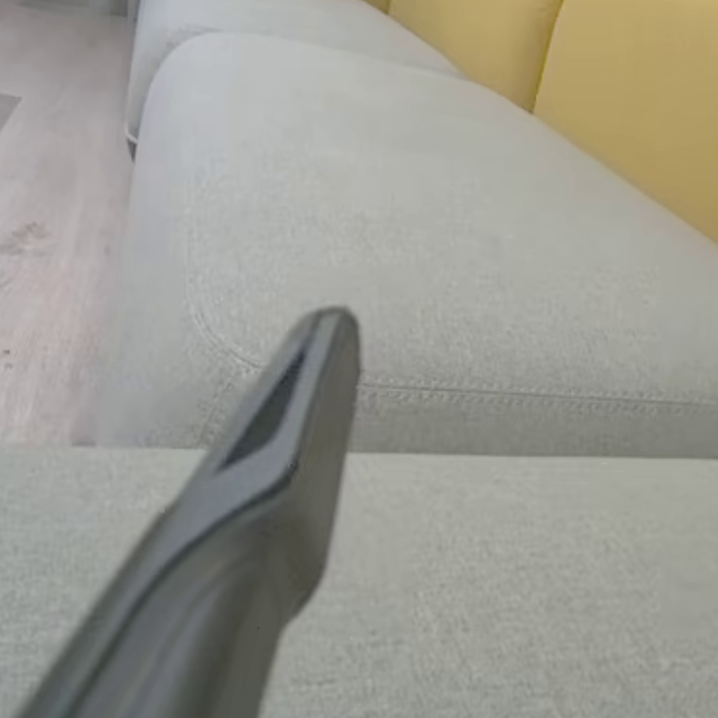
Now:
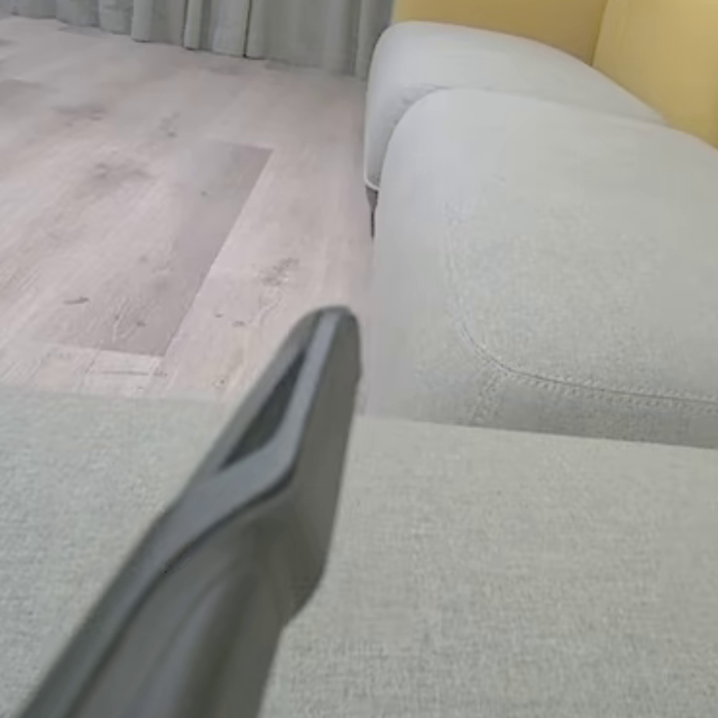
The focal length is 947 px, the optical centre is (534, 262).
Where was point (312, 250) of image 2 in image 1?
[62, 213]
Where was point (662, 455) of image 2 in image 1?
[422, 476]
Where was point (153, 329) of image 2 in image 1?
out of view
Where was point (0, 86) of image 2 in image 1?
out of view
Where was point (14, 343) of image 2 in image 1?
out of view
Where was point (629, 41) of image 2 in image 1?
out of view
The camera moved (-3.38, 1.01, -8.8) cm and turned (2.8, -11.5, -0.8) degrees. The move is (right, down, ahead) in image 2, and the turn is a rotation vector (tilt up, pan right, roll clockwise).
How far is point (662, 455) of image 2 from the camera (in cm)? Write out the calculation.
Match in image 1: (422, 476)
Lens distortion: small
Corrected for the turn = (422, 476) rotated by (-2.8, 11.5, 0.8) degrees = (609, 524)
Parallax in y = 524 − 455 = 69 px
Pixels from centre = 524 − 262 = 262 px
Depth = (focal length × move down − pixels from centre × move ahead) ÷ parallax = (947 × 1.01 − 262 × (-8.8)) ÷ 69 = (956.47 − (-2305.6)) ÷ 69 = 3262.07 ÷ 69 = 47.3 cm
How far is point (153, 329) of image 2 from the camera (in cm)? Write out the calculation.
Match in image 1: out of view, so can't triangulate
Depth ≈ 129.6 cm
